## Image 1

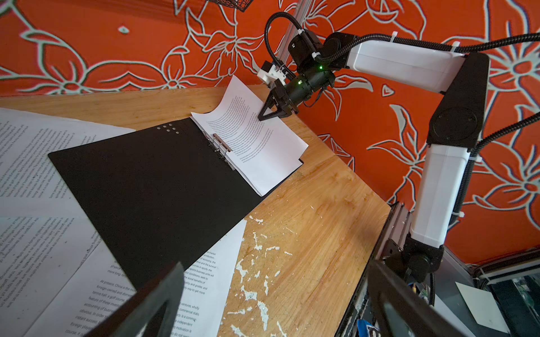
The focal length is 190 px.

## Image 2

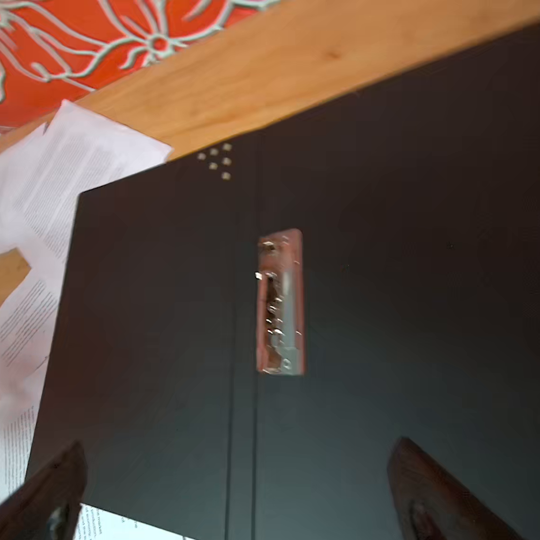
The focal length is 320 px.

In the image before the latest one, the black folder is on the left.
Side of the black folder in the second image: right.
